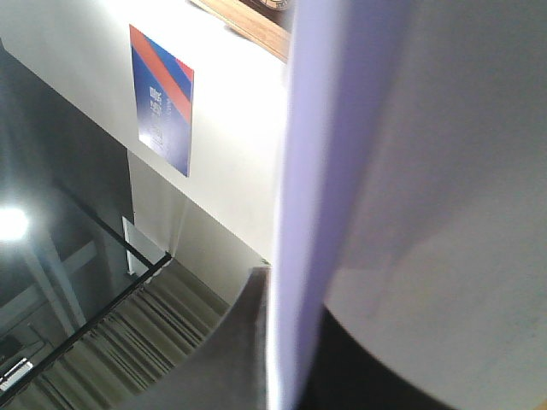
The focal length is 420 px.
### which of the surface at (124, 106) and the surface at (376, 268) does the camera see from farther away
The surface at (124, 106) is farther.

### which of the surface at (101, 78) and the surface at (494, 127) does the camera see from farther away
The surface at (101, 78) is farther.

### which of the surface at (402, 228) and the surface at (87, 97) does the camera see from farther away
The surface at (87, 97) is farther.

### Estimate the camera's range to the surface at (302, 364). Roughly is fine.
It's about 71 millimeters away.

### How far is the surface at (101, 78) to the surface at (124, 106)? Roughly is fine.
143 millimeters or so.

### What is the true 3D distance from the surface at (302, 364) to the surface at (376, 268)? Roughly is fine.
My estimate is 282 millimeters.

